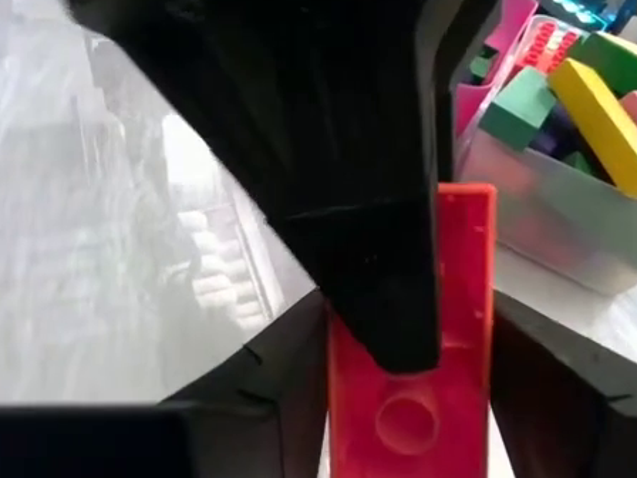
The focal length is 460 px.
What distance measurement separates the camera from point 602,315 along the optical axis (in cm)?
24.5

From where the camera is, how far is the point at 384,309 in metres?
0.078

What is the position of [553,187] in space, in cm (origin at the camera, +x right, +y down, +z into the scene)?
(11.6, -2.6, 22.0)

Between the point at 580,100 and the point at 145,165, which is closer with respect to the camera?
the point at 580,100

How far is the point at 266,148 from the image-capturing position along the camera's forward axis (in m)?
0.065

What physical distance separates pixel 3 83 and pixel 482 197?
316 millimetres

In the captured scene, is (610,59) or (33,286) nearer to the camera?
(33,286)

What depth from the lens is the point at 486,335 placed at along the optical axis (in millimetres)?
87

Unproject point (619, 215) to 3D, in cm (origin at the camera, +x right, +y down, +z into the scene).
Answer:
(14.6, -1.1, 21.3)

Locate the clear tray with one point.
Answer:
(610, 249)

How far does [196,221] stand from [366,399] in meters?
0.173

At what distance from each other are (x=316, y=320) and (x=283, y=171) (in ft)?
0.106

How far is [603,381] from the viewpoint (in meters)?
0.061

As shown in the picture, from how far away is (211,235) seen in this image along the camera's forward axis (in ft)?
0.785

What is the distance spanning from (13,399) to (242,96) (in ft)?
0.559

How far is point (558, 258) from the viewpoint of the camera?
248 millimetres

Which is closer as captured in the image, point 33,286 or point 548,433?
point 548,433

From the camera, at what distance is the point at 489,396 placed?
0.091 m
